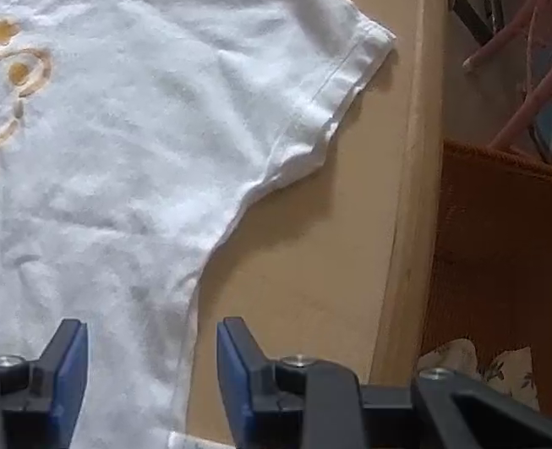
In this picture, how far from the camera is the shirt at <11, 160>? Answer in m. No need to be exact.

0.23 m

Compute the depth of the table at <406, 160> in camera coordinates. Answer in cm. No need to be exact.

26 cm

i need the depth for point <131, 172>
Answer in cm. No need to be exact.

23 cm

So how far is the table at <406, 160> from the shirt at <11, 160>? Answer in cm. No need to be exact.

16 cm

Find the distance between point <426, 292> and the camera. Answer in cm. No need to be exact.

23 cm

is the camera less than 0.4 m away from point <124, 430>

yep

